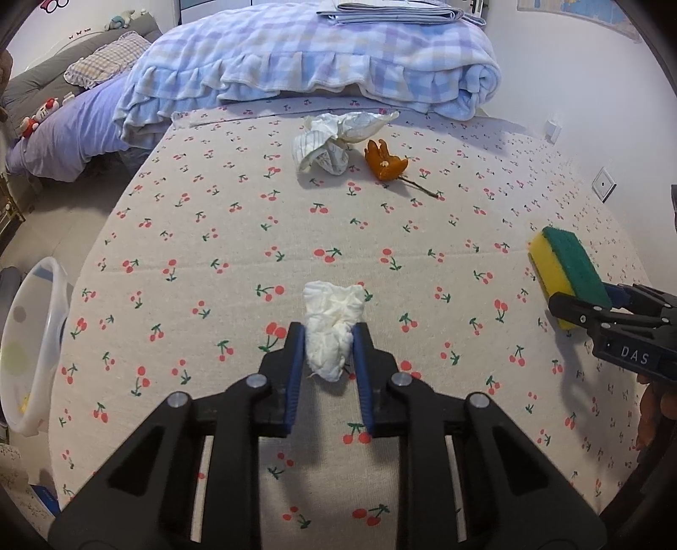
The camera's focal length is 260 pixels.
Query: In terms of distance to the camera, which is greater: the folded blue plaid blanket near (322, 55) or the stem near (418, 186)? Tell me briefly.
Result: The folded blue plaid blanket is the more distant one.
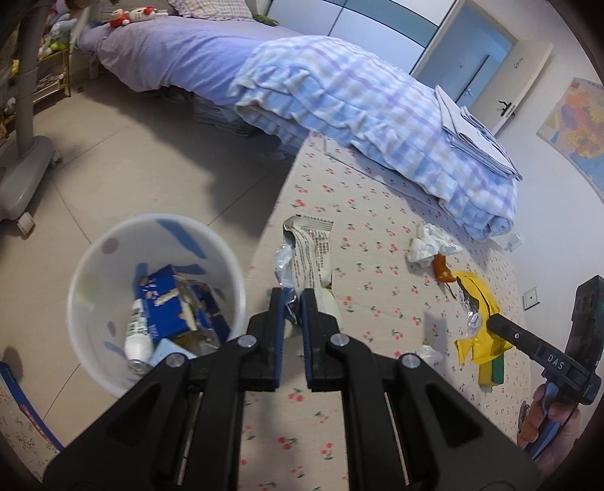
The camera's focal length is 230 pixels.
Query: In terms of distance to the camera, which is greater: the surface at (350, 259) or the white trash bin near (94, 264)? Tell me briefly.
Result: The surface at (350, 259) is the more distant one.
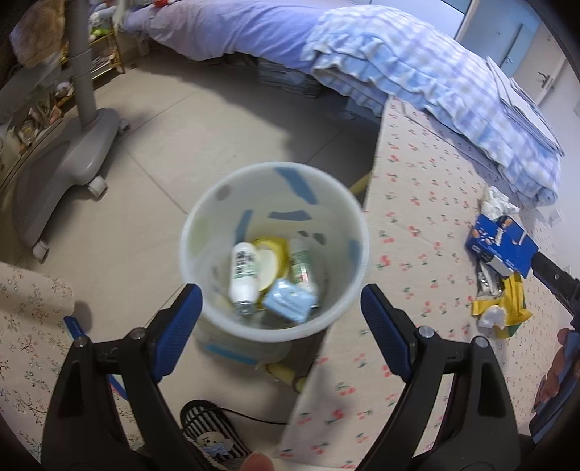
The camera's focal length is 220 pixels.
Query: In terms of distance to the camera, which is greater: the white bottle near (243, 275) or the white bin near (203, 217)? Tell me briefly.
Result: The white bottle is the more distant one.
